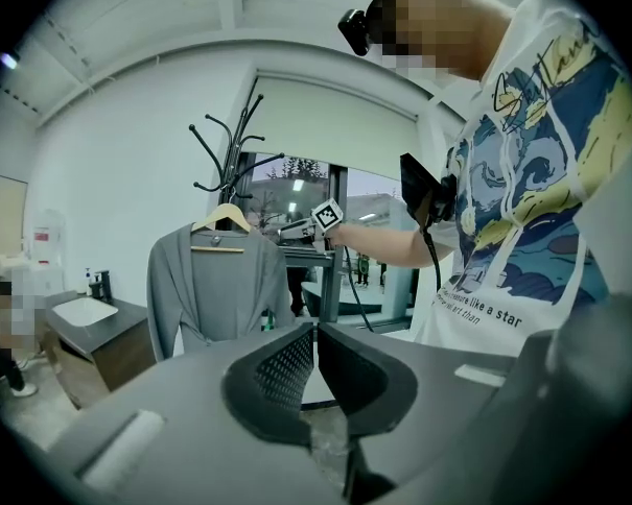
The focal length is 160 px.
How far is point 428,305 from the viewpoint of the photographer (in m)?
1.051

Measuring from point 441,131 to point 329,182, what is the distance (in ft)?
4.071

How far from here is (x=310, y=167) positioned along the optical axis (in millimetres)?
1067

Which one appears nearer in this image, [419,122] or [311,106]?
[311,106]

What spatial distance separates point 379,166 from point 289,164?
66.2 centimetres

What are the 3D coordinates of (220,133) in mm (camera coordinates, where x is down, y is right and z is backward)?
(-656, -524, -661)

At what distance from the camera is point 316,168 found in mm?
1071

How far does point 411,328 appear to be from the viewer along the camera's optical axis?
1175mm

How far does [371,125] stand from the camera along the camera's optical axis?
1.001 metres

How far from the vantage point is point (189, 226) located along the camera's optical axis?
15.64 inches

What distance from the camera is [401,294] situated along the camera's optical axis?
137.8 centimetres

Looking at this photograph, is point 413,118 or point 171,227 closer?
point 171,227

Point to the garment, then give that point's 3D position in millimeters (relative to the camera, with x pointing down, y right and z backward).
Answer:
[216, 287], at (115, -322, -460)

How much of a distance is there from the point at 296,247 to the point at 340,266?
32.1 centimetres

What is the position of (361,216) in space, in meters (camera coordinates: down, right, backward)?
(-0.277, 0.354, -1.168)

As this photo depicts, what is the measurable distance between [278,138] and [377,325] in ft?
5.387

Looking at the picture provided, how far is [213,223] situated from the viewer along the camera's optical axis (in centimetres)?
48.5

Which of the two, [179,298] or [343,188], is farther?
[343,188]
